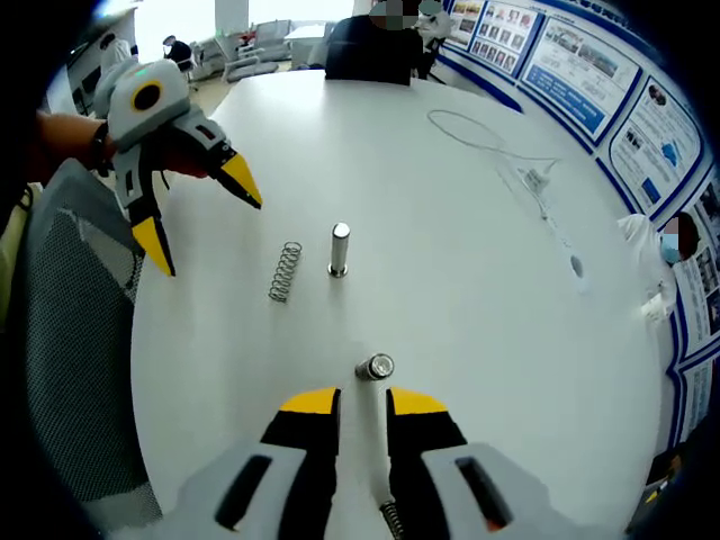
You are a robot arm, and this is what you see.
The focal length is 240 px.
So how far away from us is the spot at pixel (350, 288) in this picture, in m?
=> Depth: 0.201m.
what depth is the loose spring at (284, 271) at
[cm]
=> Somewhere near 19.8cm.
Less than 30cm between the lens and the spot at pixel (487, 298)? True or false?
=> true
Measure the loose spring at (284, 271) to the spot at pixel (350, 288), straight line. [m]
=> I'd say 0.060m.
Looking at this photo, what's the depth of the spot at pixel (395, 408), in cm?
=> About 8.5cm from the camera.
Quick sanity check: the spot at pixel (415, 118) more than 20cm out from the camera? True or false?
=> true
